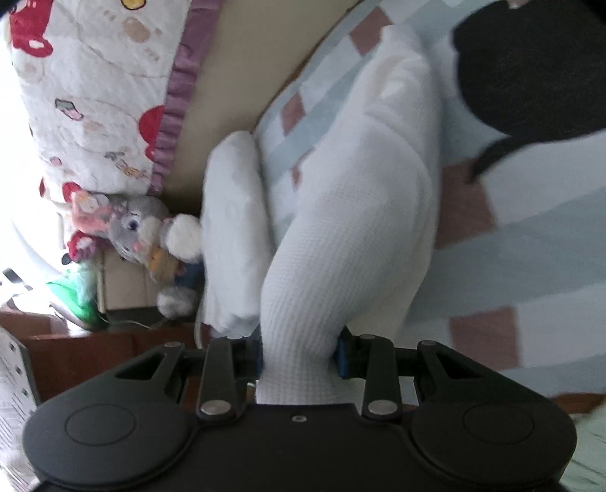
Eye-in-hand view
> Relative to the camera, is the plush toy located at (x=144, y=231) farther off than the surface at (x=228, y=66)? Return a boolean.
True
> Which lies at a shorter distance from the camera: the surface at (x=402, y=160) or the surface at (x=401, y=76)? Reply in plain English.
The surface at (x=402, y=160) sits closer.
> Locate a white garment and estimate the distance from the camera (centimeters).
(x=352, y=242), 12.3cm
